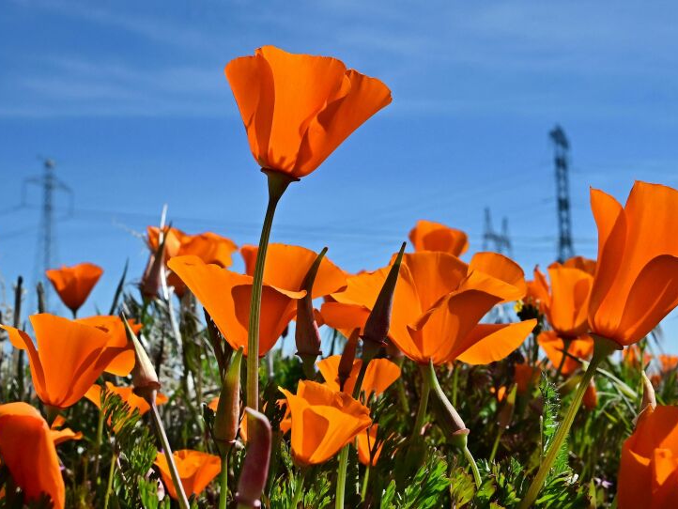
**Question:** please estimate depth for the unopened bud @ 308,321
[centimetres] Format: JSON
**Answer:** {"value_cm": 44.1}

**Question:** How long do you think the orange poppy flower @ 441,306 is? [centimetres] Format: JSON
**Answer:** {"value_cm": 7.3}

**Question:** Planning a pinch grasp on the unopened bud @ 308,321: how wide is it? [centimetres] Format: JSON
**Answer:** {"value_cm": 0.7}

